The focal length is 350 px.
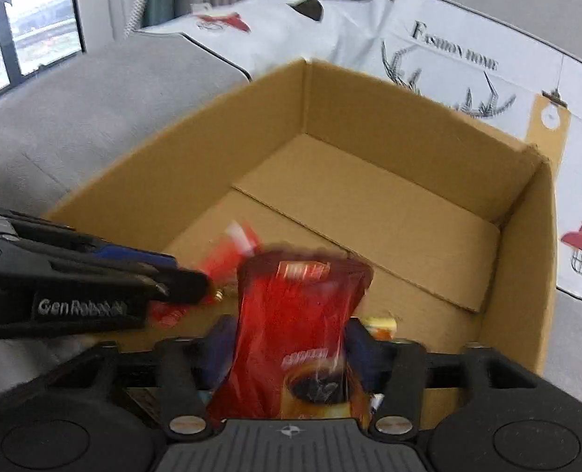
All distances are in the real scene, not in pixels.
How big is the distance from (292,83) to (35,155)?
26.4 centimetres

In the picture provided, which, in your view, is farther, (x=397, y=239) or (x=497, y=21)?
(x=497, y=21)

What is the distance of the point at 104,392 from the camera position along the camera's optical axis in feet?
0.205

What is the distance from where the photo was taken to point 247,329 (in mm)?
130

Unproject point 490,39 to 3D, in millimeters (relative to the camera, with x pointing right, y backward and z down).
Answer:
(272, -366, -271)

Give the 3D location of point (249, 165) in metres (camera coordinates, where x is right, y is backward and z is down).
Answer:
(-0.043, -0.358, -0.073)

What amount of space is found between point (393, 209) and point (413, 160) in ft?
0.206

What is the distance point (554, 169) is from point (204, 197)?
0.416m

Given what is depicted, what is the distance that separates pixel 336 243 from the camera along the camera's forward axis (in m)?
0.310

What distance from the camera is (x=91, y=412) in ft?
0.177

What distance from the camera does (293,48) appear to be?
0.381 m

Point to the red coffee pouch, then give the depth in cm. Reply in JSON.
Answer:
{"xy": [295, 330], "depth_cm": 13.0}

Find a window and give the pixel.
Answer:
(14,22)

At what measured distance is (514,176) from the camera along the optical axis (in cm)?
29.0

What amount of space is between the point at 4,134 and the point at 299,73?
297mm

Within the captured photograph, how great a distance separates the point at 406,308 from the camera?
0.270m

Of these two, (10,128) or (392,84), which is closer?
(10,128)

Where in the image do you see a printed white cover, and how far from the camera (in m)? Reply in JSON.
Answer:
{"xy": [458, 50], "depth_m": 0.384}

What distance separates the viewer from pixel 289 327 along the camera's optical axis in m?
0.131

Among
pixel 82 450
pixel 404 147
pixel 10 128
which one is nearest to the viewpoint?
pixel 82 450
